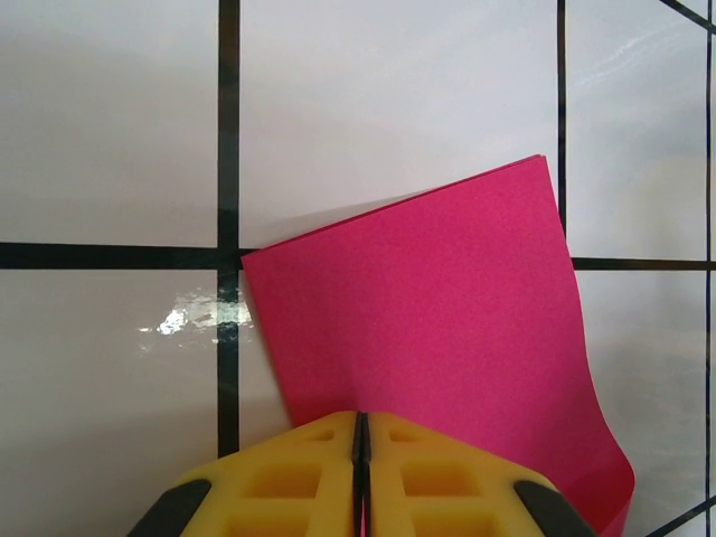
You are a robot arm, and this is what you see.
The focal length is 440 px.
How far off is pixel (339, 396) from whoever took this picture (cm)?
9.4

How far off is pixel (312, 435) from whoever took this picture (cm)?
7.9

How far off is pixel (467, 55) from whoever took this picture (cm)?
11.3

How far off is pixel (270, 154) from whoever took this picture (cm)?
8.6

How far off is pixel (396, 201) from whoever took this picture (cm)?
10.2

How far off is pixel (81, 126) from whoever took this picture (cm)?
7.0

